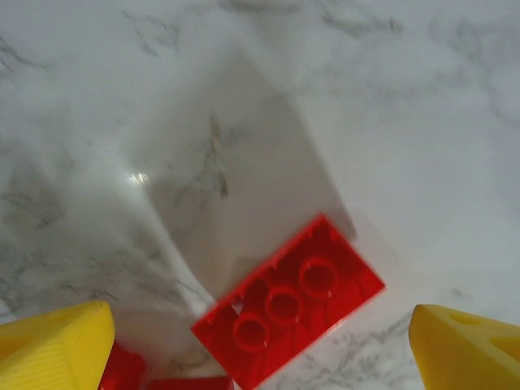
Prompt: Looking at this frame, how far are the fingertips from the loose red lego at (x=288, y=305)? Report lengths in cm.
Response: about 2.2 centimeters

